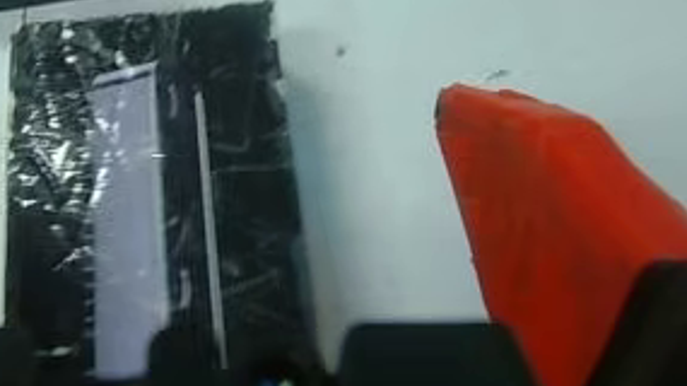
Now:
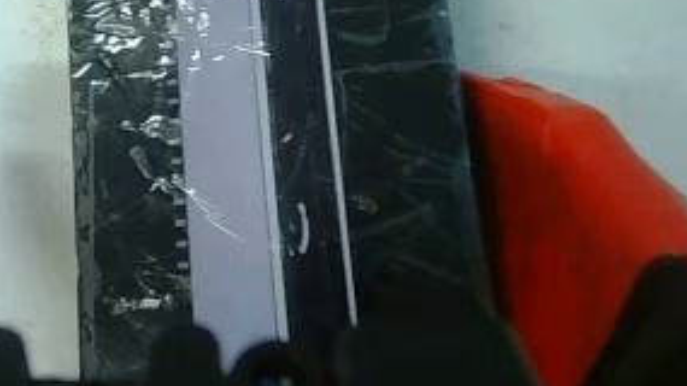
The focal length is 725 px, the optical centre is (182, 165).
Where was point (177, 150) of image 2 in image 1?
[89, 228]
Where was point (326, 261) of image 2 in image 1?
[201, 314]
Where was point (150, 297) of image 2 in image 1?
[62, 346]
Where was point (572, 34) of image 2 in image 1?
[388, 155]
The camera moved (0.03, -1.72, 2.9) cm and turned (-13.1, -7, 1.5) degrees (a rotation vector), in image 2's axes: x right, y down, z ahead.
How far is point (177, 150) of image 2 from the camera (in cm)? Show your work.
Same point in image 1: (89, 228)
Lens distortion: small
With the camera's turn undone = (89, 228) rotated by (13.1, 7, -1.5) degrees = (178, 63)
Disparity in y = 63 - 150 = -87 px
Pixels from centre = 63 - 165 = -102 px
Depth = (focal length · move down - pixels from centre · move ahead) / disparity = (725 · (-1.72) - (-102) · 2.9) / (-87) = (-1247 - (-295.8)) / (-87) = -951.2 / (-87) = 10.9 cm
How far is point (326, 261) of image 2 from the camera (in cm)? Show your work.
Same point in image 1: (201, 314)
Lens distortion: small
With the camera's turn undone = (201, 314) rotated by (13.1, 7, -1.5) degrees = (291, 145)
Disparity in y = 145 - 261 = -116 px
Pixels from centre = 145 - 165 = -20 px
Depth = (focal length · move down - pixels from centre · move ahead) / disparity = (725 · (-1.72) - (-20) · 2.9) / (-116) = (-1247 - (-58)) / (-116) = -1189 / (-116) = 10.2 cm
